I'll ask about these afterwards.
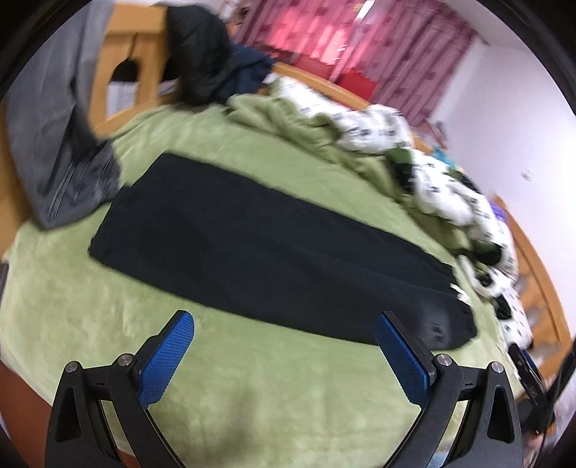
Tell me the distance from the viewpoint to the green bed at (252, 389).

0.227 m

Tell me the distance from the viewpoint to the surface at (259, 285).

0.312 m

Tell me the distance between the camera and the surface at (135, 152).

0.408 m

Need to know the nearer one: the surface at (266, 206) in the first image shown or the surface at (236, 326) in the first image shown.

the surface at (236, 326) in the first image shown

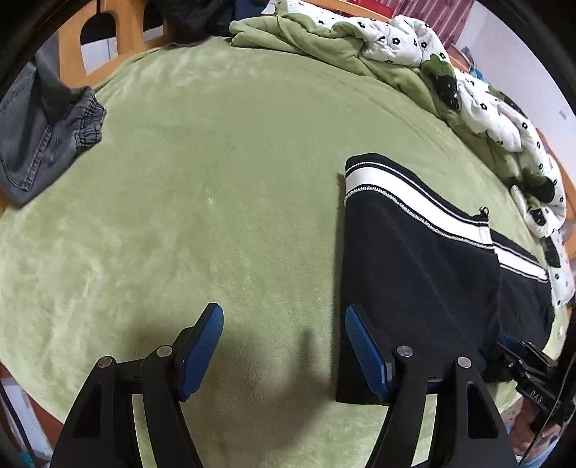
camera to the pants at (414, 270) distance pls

0.177 m

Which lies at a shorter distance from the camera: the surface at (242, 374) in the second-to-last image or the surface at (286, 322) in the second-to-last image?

the surface at (242, 374) in the second-to-last image

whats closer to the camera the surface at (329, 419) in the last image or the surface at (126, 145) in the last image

the surface at (329, 419) in the last image

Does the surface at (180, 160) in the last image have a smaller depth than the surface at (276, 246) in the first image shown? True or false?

true

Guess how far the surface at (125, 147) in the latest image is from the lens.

0.213 m

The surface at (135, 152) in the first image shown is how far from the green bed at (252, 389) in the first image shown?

0.548 m

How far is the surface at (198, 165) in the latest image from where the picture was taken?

0.218 m

